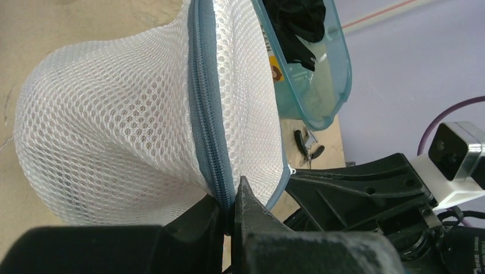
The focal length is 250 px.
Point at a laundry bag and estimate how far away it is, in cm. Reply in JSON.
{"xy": [147, 121], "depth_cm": 11.6}
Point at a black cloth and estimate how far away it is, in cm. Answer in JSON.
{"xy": [297, 15], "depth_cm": 43.6}
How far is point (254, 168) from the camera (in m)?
0.19
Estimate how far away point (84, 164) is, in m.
0.13
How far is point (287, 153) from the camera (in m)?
0.49
